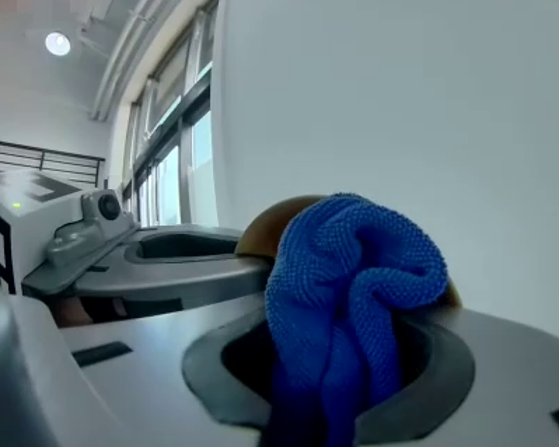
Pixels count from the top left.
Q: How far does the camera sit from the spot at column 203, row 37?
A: Around 2.052 meters
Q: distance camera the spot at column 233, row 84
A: Around 0.926 meters
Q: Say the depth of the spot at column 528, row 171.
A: Around 0.256 meters
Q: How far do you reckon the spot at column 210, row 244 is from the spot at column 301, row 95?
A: Around 0.691 meters
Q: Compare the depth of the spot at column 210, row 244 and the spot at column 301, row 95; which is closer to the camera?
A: The spot at column 210, row 244
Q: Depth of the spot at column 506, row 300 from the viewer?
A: Around 0.314 meters
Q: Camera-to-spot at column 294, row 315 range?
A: Around 0.075 meters
